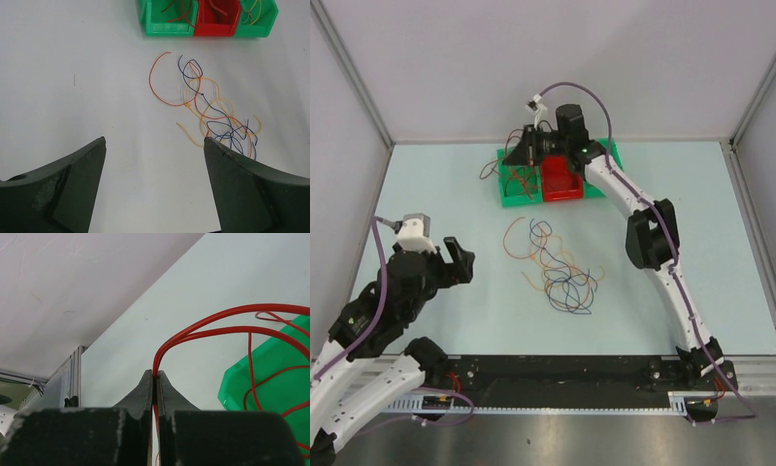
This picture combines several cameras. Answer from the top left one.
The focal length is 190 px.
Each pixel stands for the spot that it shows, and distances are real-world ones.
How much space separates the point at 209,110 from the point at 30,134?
0.369 metres

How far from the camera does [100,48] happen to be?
0.415 metres

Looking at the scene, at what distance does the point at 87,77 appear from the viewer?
1.280 ft

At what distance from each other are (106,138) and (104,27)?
0.255 metres

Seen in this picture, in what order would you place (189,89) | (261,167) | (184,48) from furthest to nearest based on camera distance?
(184,48) → (189,89) → (261,167)

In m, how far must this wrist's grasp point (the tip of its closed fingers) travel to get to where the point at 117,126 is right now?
0.242

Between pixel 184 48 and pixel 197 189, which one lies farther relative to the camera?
pixel 184 48

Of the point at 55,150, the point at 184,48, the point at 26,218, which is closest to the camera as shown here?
the point at 26,218

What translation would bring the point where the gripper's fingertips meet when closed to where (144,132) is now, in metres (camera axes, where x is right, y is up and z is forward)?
(-0.024, -0.012, 0.240)

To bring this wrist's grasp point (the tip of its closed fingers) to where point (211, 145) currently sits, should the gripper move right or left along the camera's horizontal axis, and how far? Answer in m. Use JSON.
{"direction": "right", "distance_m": 0.039}

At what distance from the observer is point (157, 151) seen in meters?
0.386

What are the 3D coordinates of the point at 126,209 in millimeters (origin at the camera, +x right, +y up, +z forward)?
(-55, -165, 343)

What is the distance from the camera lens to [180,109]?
1.397 feet

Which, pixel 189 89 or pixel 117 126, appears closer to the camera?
pixel 117 126

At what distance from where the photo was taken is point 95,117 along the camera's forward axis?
1.222 feet

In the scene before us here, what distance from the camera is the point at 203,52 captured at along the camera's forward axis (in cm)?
48.8

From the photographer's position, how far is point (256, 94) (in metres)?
0.496

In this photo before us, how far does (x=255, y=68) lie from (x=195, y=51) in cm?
18.3

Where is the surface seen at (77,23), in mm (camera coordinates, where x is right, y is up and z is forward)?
(-177, 209, 417)

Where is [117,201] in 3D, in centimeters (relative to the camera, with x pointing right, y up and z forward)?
(-7.1, -15.2, 34.2)

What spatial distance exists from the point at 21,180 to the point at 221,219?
0.105m

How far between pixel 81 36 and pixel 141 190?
1.142ft

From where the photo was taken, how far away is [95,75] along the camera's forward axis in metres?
0.396

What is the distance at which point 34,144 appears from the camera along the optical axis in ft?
1.086

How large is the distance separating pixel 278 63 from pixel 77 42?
55.0 cm

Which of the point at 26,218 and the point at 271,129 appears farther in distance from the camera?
the point at 271,129

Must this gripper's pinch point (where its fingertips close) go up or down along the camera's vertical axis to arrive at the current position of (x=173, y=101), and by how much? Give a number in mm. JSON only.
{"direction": "up", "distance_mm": 54}
